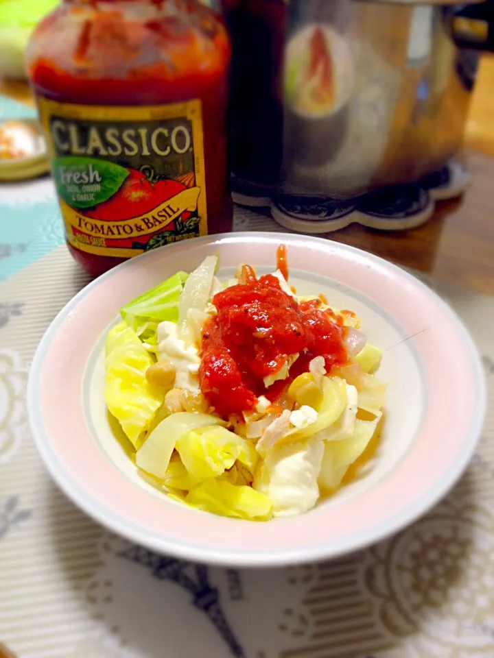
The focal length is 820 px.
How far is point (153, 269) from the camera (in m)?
0.360
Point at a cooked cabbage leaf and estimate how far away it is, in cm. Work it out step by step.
Location: (129, 382)
Endpoints: (119, 323), (138, 447)
Span in pixels = √((138 - 119)² + (447 - 323)²) = 125 px
True span ≈ 4.9 cm
Distance = focal length · true span / span in pixels = 820 · 4.9 / 125 = 32.1 cm
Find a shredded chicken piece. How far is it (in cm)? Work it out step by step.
Location: (274, 432)
Endpoints: (259, 452), (289, 412)
Span in pixels = √((289 - 259)² + (452 - 412)²) = 50 px
True span ≈ 1.8 cm
Distance = focal length · true span / span in pixels = 820 · 1.8 / 50 = 29.5 cm
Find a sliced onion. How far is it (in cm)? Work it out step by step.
Location: (195, 295)
Endpoints: (180, 337), (210, 256)
Span in pixels = √((210 - 180)² + (337 - 256)²) = 86 px
True span ≈ 3.7 cm
Distance = focal length · true span / span in pixels = 820 · 3.7 / 86 = 35.3 cm
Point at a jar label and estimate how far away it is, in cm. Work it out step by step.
Location: (127, 175)
Endpoints: (40, 118), (206, 223)
Span in pixels = √((206 - 40)² + (223 - 118)²) = 196 px
True span ≈ 8.3 cm
Distance = focal length · true span / span in pixels = 820 · 8.3 / 196 = 34.7 cm
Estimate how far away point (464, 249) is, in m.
0.398
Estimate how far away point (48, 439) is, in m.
0.286
